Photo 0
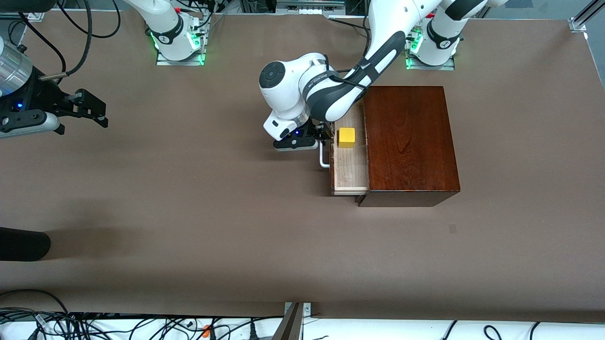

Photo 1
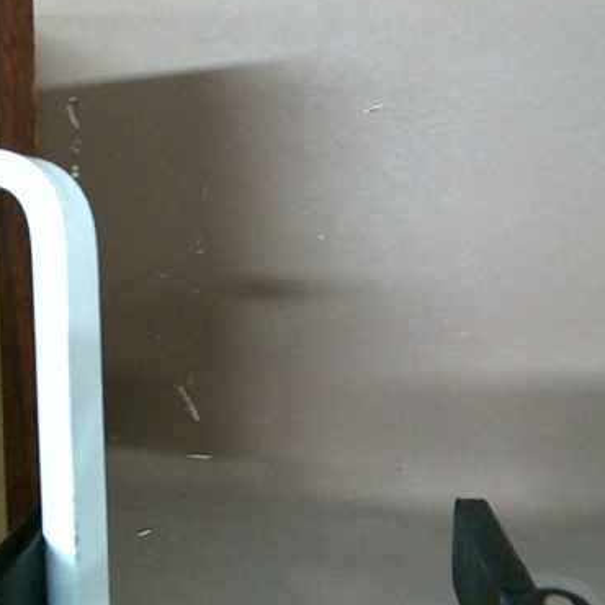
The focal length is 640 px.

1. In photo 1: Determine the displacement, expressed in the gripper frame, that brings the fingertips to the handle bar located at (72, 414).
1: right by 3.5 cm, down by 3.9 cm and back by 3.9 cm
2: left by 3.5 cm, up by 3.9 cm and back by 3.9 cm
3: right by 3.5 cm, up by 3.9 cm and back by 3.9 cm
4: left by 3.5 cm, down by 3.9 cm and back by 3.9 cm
2
